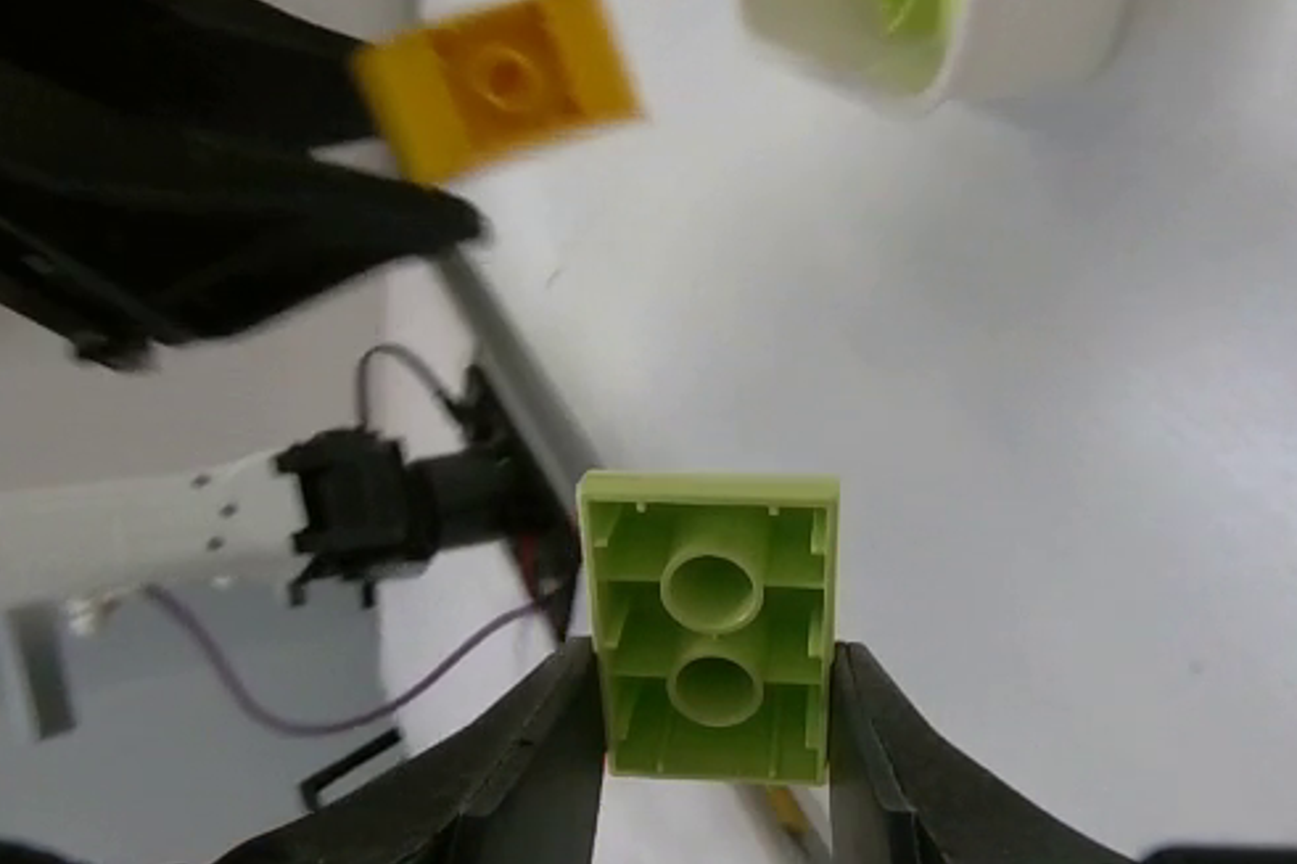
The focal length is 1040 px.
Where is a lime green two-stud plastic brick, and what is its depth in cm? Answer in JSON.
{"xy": [709, 564], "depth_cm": 13.3}
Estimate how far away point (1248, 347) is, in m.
0.246
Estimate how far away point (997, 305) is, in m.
0.312
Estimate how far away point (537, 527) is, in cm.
66.6
